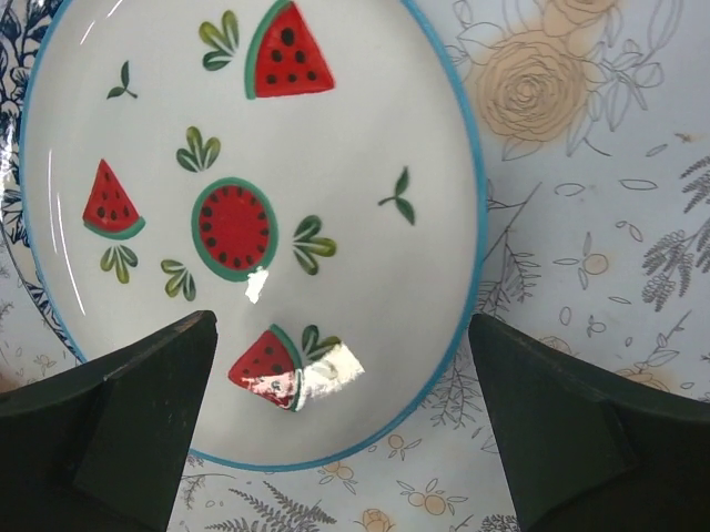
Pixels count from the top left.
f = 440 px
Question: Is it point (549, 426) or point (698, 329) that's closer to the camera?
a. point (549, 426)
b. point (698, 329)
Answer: a. point (549, 426)

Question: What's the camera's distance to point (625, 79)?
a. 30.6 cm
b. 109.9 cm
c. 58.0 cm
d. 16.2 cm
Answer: d. 16.2 cm

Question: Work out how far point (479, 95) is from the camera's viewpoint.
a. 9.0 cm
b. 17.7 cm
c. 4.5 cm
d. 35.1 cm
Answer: b. 17.7 cm

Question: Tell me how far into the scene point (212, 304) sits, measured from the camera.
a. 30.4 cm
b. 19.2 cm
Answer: b. 19.2 cm

